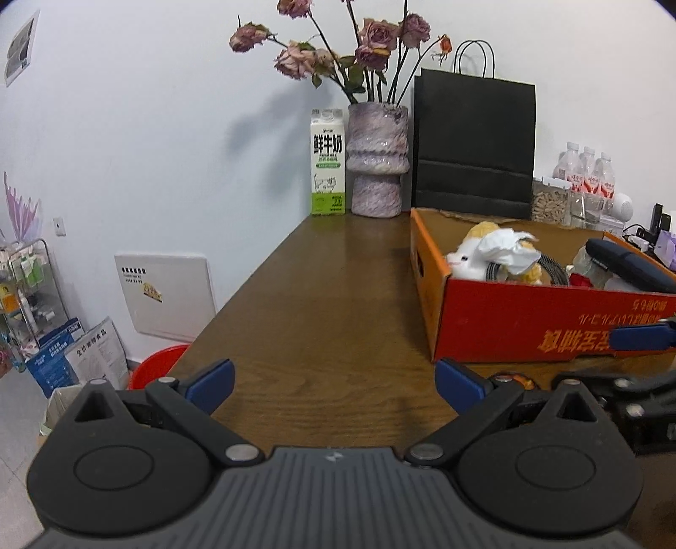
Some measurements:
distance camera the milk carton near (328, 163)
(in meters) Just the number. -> 0.630
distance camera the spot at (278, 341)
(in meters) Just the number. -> 0.259
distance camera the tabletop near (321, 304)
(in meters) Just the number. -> 0.315
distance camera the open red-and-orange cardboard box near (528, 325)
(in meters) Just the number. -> 0.198
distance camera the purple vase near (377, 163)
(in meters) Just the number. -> 0.589
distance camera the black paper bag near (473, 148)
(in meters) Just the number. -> 0.554
